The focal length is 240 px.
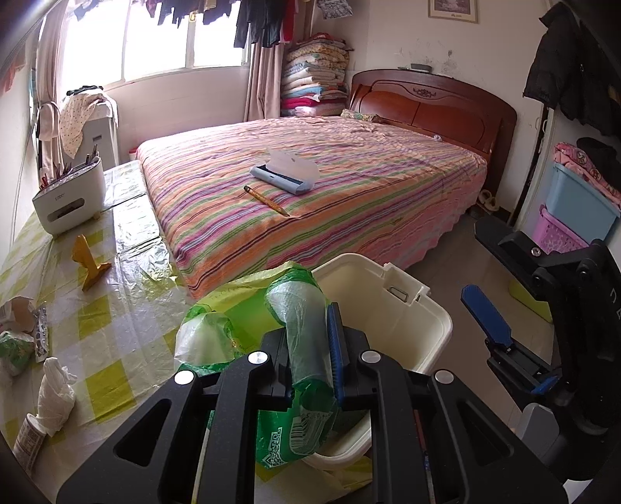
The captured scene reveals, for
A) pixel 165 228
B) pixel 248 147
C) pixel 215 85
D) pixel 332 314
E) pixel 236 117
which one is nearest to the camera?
pixel 332 314

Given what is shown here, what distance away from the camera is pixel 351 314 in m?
0.342

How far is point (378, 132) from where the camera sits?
1372 millimetres

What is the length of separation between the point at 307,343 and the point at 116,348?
228mm

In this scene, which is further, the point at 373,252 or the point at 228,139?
the point at 228,139

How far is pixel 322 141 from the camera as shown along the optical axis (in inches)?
35.93

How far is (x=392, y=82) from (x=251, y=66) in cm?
160.3

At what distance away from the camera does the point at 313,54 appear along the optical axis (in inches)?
75.42

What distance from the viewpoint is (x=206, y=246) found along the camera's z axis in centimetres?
33.7

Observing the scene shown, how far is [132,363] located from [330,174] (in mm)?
550

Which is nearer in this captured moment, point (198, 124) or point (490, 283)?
point (490, 283)

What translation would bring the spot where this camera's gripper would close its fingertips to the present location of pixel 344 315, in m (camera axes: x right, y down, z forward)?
(0.047, 0.053, 0.207)

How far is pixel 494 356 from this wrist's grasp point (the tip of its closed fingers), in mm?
151

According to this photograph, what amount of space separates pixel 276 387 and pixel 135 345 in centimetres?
21.1

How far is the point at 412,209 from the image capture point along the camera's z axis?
668 mm

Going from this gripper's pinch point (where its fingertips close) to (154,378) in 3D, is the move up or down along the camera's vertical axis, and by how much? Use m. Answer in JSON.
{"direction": "down", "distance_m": 0.079}

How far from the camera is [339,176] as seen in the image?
562mm

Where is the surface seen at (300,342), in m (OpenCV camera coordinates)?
(-0.005, 0.037, 0.094)

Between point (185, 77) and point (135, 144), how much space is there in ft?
3.000

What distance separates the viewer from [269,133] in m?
1.047

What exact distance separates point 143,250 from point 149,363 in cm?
20.2

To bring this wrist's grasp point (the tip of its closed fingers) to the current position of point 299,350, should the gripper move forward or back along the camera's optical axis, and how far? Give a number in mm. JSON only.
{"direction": "back", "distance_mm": 38}

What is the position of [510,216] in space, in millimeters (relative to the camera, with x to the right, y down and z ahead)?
(1485, -281, 1309)

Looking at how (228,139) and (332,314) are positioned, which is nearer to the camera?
(332,314)

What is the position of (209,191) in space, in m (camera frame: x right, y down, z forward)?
(-0.217, -0.134, 0.463)

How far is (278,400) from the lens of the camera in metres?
0.066

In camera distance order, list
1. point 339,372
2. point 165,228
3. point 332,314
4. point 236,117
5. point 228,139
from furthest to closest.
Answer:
point 236,117 → point 228,139 → point 165,228 → point 332,314 → point 339,372
